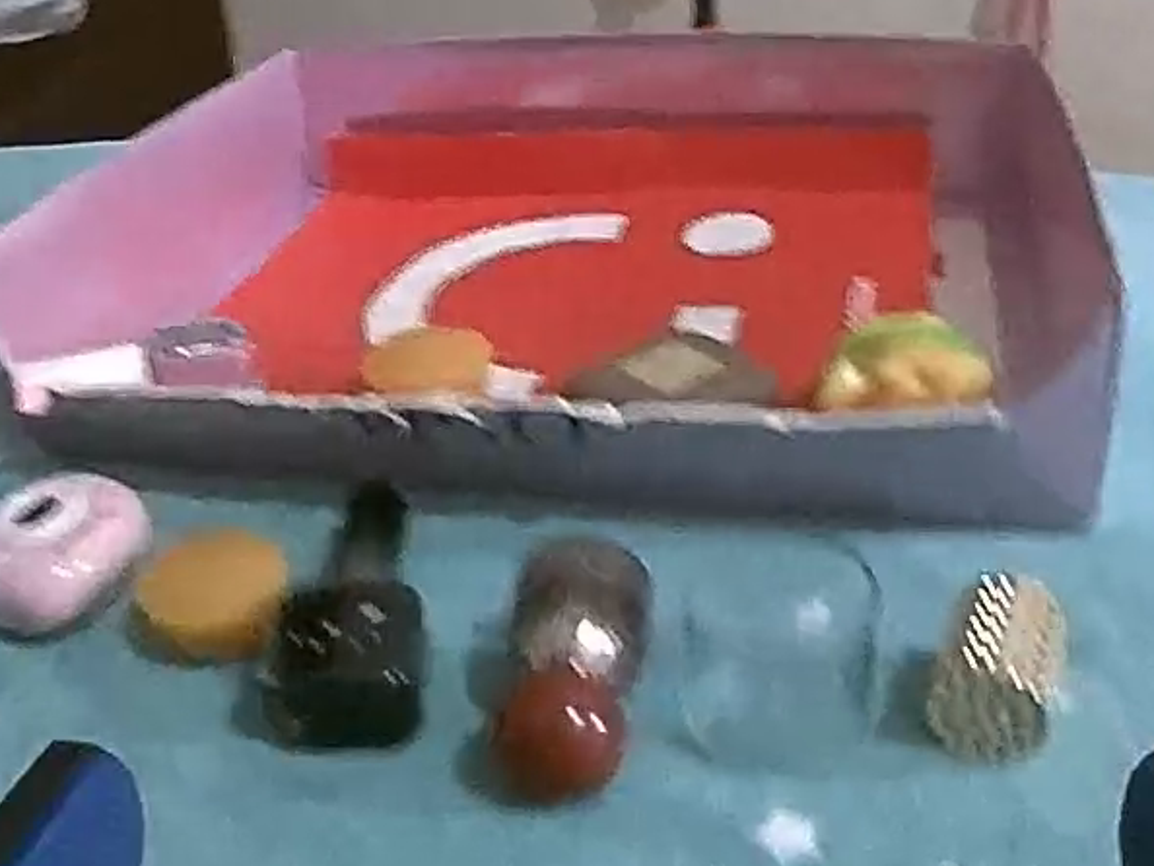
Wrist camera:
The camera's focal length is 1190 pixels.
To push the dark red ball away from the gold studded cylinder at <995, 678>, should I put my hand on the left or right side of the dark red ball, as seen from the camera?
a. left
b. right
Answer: b
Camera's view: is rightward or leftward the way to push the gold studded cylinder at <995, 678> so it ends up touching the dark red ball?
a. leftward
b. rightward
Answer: a
